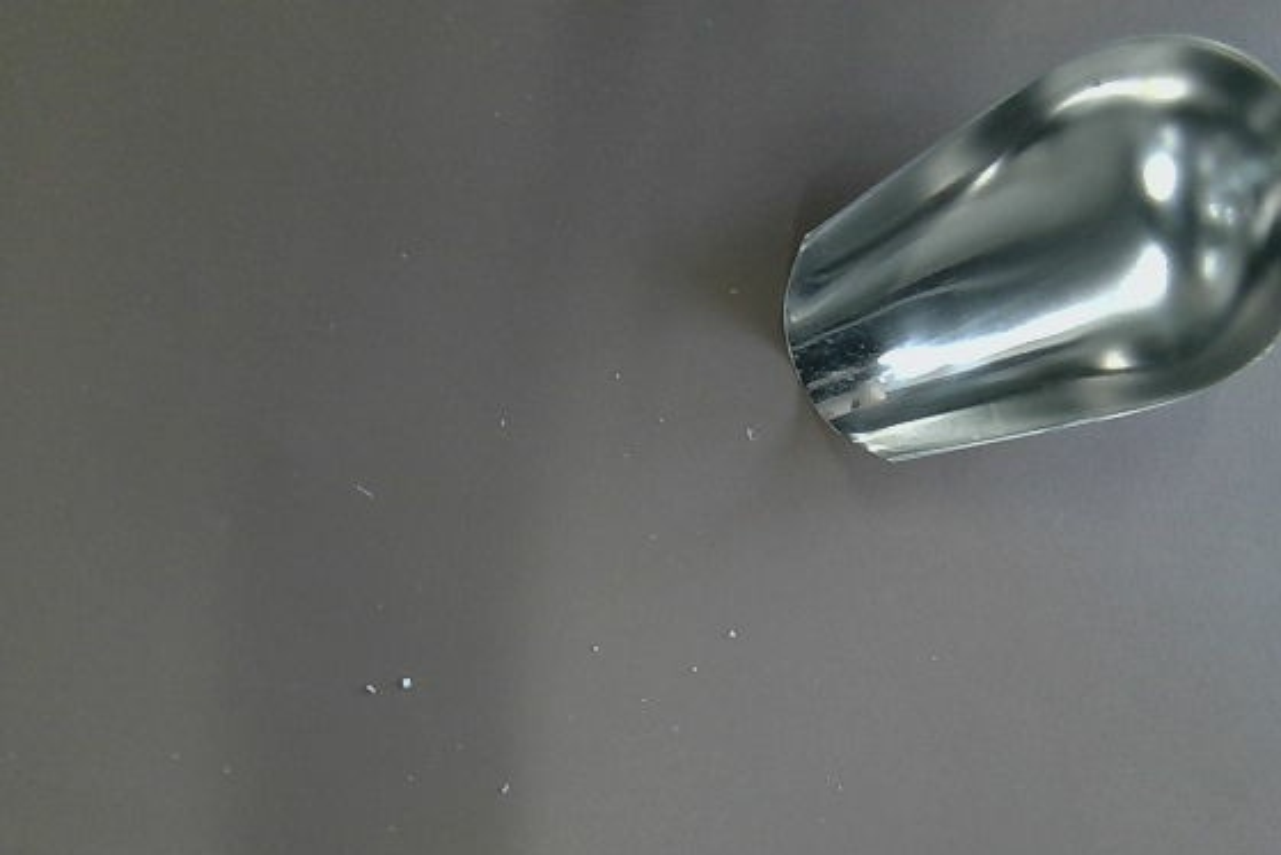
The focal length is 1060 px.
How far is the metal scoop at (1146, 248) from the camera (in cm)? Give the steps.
Physical span: about 10.0 cm
Edge pixels: (1064, 68), (1208, 385)
Apparent span = sqrt((1208 - 1064)^2 + (385 - 68)^2) = 348 px
Distance = focal length * physical span / apparent span = 1060 * 10.0 / 348 = 30.5 cm
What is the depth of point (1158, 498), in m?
0.340
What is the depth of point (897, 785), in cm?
34.7
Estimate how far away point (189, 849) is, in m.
0.337
